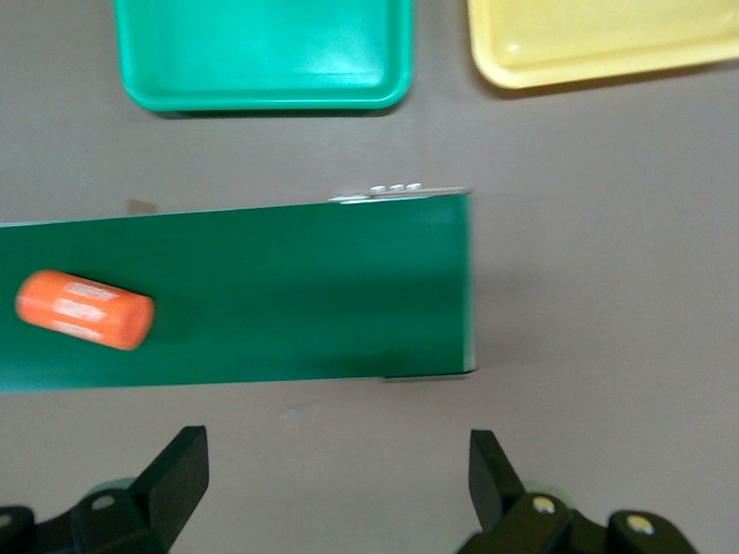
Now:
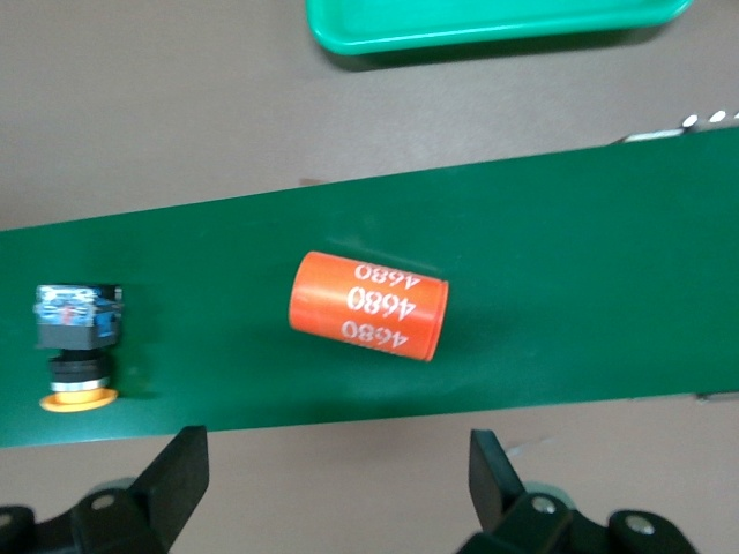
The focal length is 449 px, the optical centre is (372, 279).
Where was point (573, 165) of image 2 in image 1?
[291, 216]
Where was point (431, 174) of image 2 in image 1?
[193, 216]
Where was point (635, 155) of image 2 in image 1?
[334, 212]
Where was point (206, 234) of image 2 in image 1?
[32, 248]
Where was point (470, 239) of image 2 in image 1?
[221, 264]
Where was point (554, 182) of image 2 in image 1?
[279, 228]
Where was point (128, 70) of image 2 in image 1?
out of view
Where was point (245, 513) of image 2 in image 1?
[93, 450]
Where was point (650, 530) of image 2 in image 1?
on the gripper
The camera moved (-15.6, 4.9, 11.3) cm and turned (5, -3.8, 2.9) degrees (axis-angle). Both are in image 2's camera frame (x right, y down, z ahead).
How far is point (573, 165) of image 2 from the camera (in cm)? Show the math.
Same point in image 1: (291, 216)
Lens distortion: small
Corrected for the turn = (291, 216) rotated by (-5, 3.8, -2.9) degrees = (320, 259)
Parallax in x = 320 - 573 = -253 px
Pixels from centre = 320 - 372 = -52 px
Depth = (focal length × move right - pixels from centre × move ahead) / parallax = (449 × (-15.6) - (-52) × 11.3) / (-253) = (-7004.4 - (-587.6)) / (-253) = -6416.8 / (-253) = 25.4 cm
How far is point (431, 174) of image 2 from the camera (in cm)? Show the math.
Same point in image 1: (193, 216)
Lens distortion: small
Corrected for the turn = (193, 216) rotated by (-5, 3.8, -2.9) degrees = (226, 265)
Parallax in x = 226 - 431 = -205 px
Pixels from centre = 226 - 372 = -146 px
Depth = (focal length × move right - pixels from centre × move ahead) / parallax = (449 × (-15.6) - (-146) × 11.3) / (-205) = (-7004.4 - (-1649.8)) / (-205) = -5354.6 / (-205) = 26.1 cm
